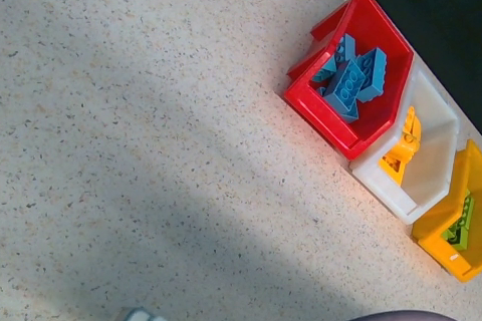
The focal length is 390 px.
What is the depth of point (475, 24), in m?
0.633
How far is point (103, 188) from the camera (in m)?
0.322
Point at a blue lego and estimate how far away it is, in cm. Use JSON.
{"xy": [373, 63], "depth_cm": 49.4}
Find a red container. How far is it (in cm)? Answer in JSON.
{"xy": [358, 18], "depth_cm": 50.4}
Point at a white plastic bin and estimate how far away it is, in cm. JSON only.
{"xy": [424, 187], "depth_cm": 53.8}
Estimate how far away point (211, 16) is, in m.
0.426
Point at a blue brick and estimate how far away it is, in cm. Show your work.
Pixel: (341, 93)
Opposite edges: (331, 79), (358, 92)
Apparent size = √((358 − 331)² + (92 − 79)²) = 30 px
Physical size ≈ 3.8 cm
Distance = focal length × physical size / apparent size = 390 × 3.8 / 30 = 49.4 cm
